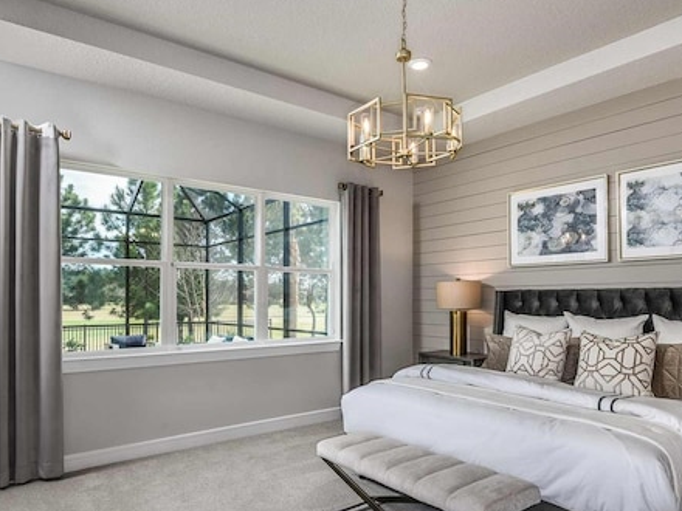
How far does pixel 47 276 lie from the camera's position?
3.31 meters

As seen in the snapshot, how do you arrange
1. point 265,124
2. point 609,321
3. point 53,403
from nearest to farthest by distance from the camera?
point 53,403, point 609,321, point 265,124

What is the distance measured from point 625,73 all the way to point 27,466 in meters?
4.81

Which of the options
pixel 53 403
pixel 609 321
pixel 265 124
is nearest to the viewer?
pixel 53 403

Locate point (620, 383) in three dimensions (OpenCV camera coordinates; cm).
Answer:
(167, 77, 324)

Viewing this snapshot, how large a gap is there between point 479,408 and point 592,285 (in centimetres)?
208

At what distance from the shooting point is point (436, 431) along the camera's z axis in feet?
9.32

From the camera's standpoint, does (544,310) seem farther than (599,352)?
Yes

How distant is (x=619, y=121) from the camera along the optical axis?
4193mm

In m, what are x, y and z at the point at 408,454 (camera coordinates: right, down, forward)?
(0.33, 0.98, 2.58)

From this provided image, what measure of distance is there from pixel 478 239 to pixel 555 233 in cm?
79

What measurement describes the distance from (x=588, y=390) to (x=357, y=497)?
4.79 feet

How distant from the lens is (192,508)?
290 centimetres

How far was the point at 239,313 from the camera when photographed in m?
4.59

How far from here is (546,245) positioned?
4.62m

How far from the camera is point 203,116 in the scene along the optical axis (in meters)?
4.28

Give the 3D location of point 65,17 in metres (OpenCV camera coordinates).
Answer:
(-1.67, -1.44, 3.07)

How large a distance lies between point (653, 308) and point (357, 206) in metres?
2.61

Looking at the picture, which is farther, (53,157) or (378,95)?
(378,95)

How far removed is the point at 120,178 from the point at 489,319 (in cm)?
352

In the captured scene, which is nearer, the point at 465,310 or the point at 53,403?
the point at 53,403

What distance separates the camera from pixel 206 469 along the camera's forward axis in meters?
3.53

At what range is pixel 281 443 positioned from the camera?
4185mm
